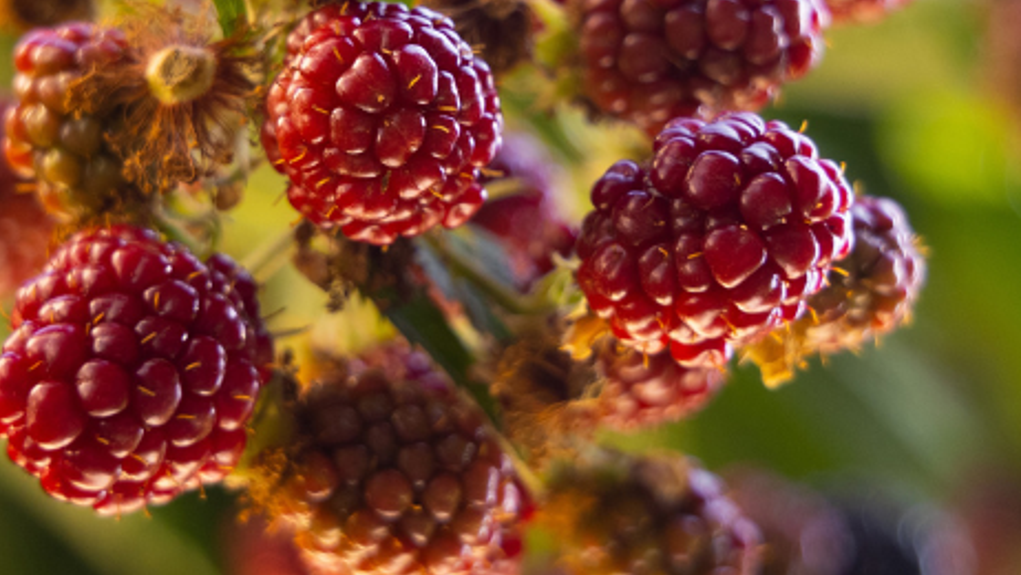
Measured from the camera, the ripe red raspberry at <127, 372> is 4 inches away.
Looking through the camera, the spot at pixel <376, 173> is about 4 inches away.
The spot at pixel <144, 341> appears at a camera distance of 4 inches.
The spot at pixel <759, 293> has a depth from the camera of 4 inches.
The range from the camera to the spot at pixel <208, 357> is 5 inches.
